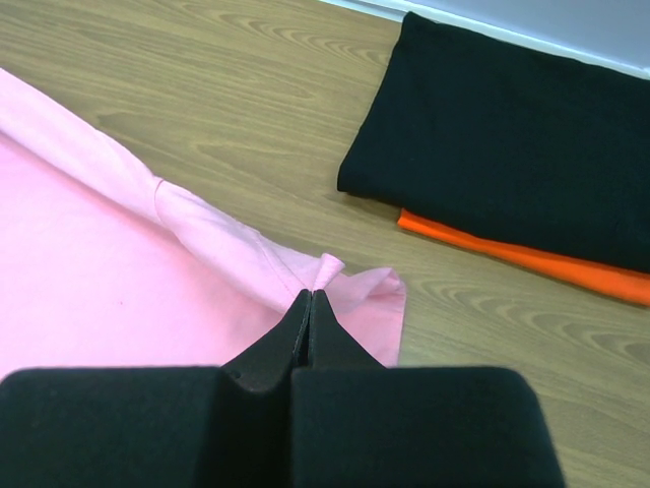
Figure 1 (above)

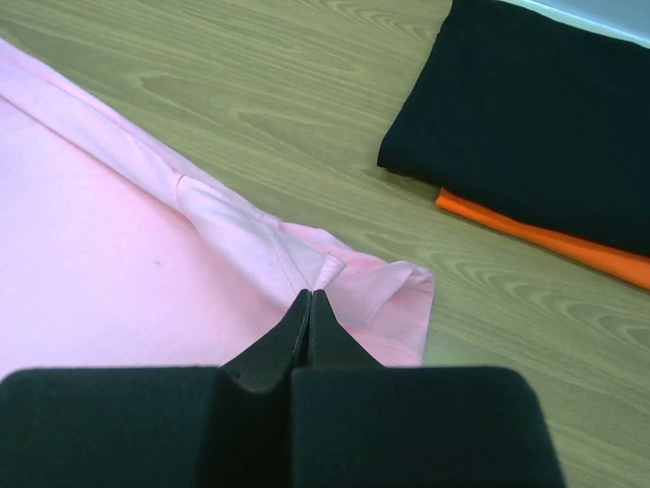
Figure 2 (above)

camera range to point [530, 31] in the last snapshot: 37.8 centimeters
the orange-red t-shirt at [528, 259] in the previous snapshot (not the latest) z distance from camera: 33.8 centimeters
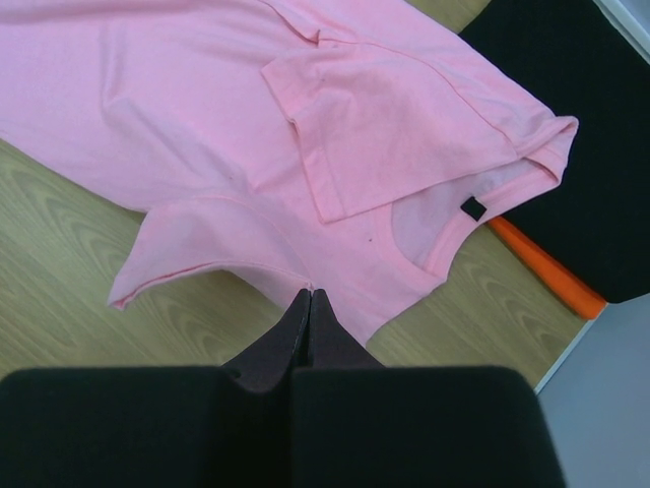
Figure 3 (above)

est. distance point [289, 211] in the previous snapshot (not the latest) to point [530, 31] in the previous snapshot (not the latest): 28.8 centimeters
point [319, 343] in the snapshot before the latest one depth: 9.4 centimeters
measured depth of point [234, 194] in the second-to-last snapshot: 35.3 centimeters
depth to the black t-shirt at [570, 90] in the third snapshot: 36.9 centimeters
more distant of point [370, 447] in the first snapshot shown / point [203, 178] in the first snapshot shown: Point [203, 178] in the first snapshot shown
